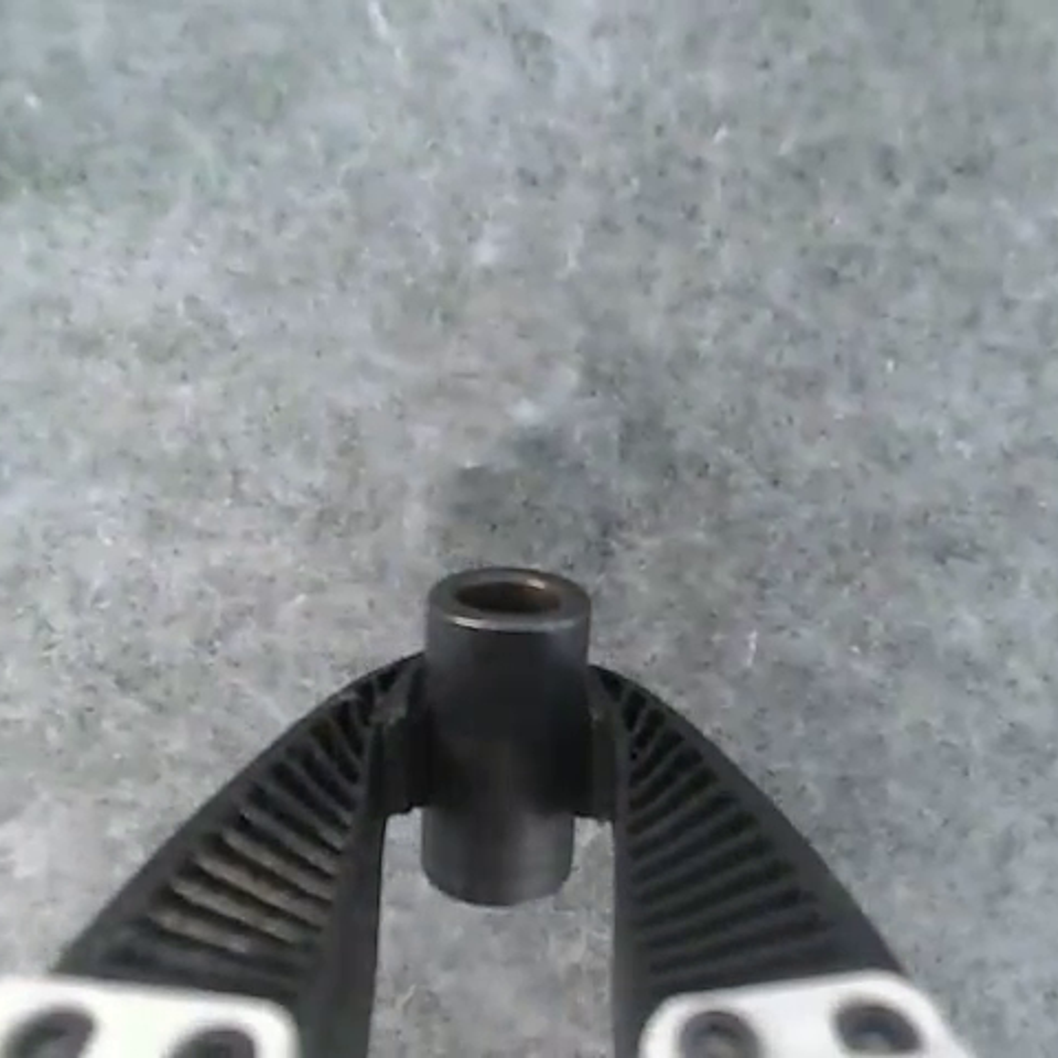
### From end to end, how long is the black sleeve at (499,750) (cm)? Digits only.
4.0

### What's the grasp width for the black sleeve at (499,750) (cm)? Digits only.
1.9

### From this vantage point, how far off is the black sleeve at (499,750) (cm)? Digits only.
11.2

